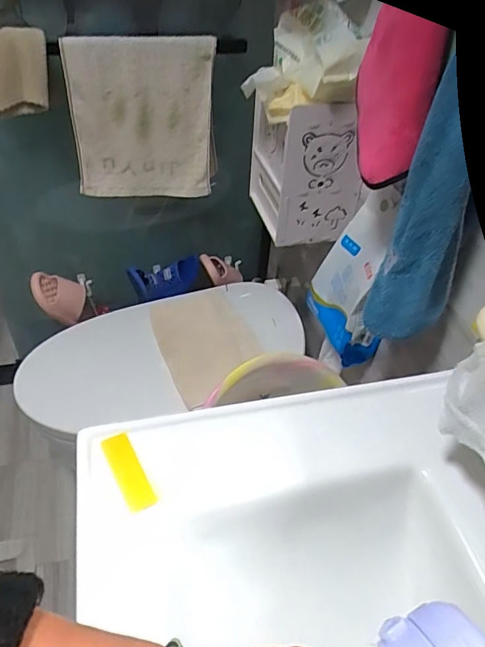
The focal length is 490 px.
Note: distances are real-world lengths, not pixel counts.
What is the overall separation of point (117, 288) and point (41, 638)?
3.885ft

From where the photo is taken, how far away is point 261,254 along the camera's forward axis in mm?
1447

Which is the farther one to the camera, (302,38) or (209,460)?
(302,38)

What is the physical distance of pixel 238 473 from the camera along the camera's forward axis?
0.520 meters

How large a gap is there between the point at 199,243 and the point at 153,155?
566mm

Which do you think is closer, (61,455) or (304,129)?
(304,129)

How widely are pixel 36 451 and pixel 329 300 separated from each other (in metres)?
1.104

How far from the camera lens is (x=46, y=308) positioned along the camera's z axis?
1355mm

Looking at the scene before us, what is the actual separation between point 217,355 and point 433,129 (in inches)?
27.62

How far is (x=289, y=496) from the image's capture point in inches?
20.31

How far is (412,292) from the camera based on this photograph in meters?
0.615

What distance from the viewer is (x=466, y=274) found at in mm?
648

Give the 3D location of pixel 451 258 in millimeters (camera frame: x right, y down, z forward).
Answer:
(253, -78, 588)

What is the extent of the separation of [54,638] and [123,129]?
1049 mm

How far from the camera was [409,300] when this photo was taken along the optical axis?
623mm

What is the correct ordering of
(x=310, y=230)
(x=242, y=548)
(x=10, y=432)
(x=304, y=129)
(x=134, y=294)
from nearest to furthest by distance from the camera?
(x=242, y=548)
(x=304, y=129)
(x=310, y=230)
(x=134, y=294)
(x=10, y=432)

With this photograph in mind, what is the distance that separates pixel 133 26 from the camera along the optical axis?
97.0cm

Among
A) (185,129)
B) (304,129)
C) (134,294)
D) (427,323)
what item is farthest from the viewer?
(134,294)

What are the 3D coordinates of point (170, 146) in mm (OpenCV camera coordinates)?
(-171, -417, 1144)

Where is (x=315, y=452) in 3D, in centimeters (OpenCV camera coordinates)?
(8.1, 14.3, 54.0)

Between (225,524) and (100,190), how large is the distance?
0.919 metres

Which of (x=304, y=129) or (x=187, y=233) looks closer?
(x=304, y=129)

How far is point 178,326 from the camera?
1184 millimetres
